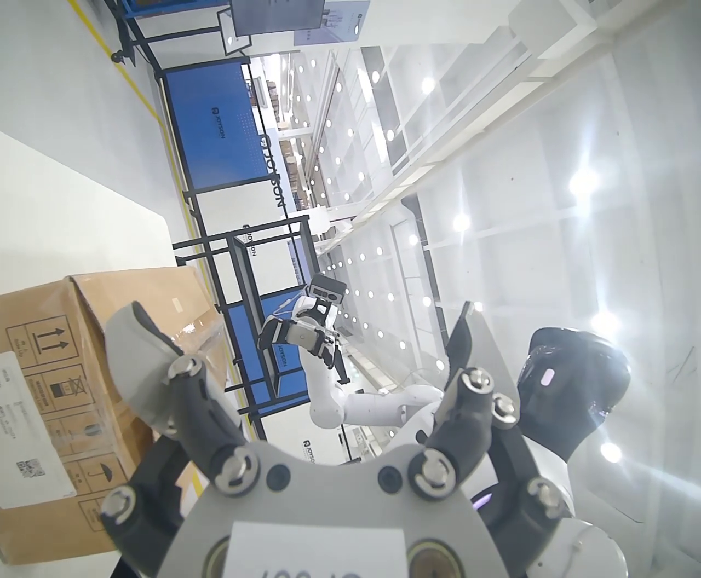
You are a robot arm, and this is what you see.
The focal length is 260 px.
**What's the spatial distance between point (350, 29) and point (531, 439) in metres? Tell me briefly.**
Estimated: 3.96 m.

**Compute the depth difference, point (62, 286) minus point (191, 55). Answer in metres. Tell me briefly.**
About -2.54 m.

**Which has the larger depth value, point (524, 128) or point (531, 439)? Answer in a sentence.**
It would be point (524, 128).

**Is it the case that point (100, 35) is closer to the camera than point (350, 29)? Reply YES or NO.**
YES

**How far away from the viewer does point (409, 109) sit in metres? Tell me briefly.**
4.22 m or so.

